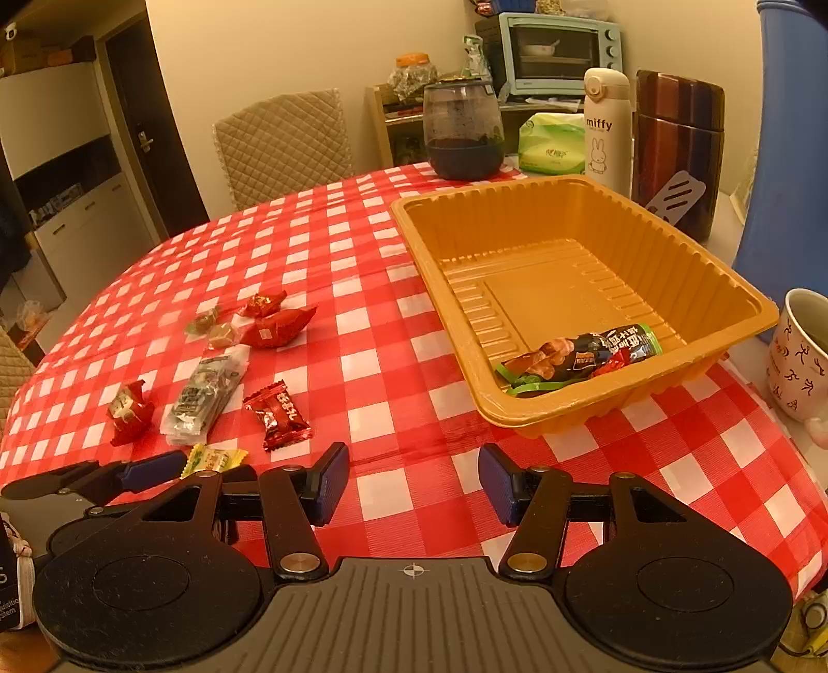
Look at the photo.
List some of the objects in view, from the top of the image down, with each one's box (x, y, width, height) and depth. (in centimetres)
toaster oven: [476, 12, 147, 88]; 90.4 cm
glass jar: [388, 53, 49, 51]; 99.9 cm
white miffy thermos: [584, 68, 48, 130]; 37.3 cm
dark brown thermos: [632, 70, 93, 172]; 28.3 cm
glass jar: [423, 80, 81, 101]; 49.1 cm
beige quilted chair: [214, 89, 139, 121]; 105.1 cm
green tissue pack: [519, 112, 66, 63]; 52.3 cm
orange plastic tray: [392, 176, 386, 261]; 34.8 cm
red candy wrapper: [238, 290, 49, 28]; 34.2 cm
clear plastic snack packet: [184, 305, 36, 31]; 34.9 cm
red candy wrapper: [240, 306, 77, 42]; 29.7 cm
black snack package: [497, 324, 165, 72]; 22.4 cm
red candy wrapper: [589, 347, 42, 31]; 21.7 cm
clear plastic snack packet: [160, 348, 87, 97]; 23.8 cm
red candy wrapper: [107, 380, 47, 67]; 24.9 cm
red candy wrapper: [243, 381, 70, 70]; 23.9 cm
yellow candy wrapper: [180, 444, 68, 35]; 22.5 cm

